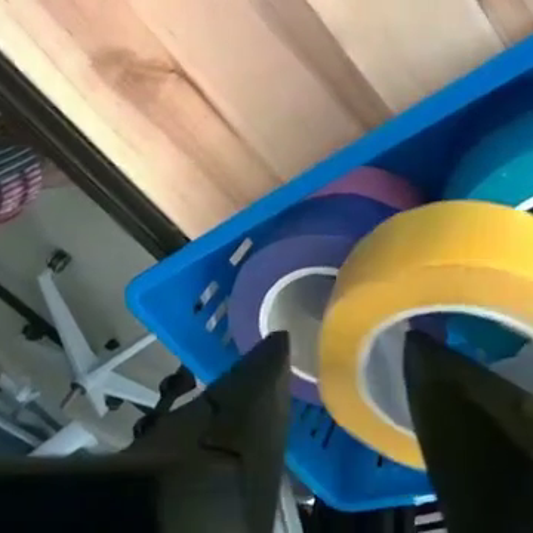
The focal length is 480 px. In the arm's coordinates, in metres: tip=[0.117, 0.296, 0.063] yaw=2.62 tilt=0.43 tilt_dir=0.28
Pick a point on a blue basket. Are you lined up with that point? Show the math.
Blue basket: pixel (210, 282)
Going straight down, the gripper lands at: (355, 346)
Error right in the image ≈ -0.060 m
Error up in the image ≈ -0.026 m, after correcting for the viewing angle (in raw pixels, the point is above the landing spot)
Image right, in the arm's axes = (cos(yaw), sin(yaw)) = (cos(2.62), sin(2.62)) = (-0.867, 0.498)
Image up, in the arm's axes = (-sin(yaw), cos(yaw)) = (-0.498, -0.867)
Move = error right · image right + error up · image up = -0.060 · (-0.867, 0.498) + (-0.026) · (-0.498, -0.867) = (0.065, -0.007) m
Target = tip + move = (0.117, 0.296) + (0.065, -0.007) = (0.182, 0.289) m
Length of the move = √(0.065² + (-0.007)²) = 0.065 m
Lined up (within 0.02 m)? 0.065 ≥ 0.02, so no
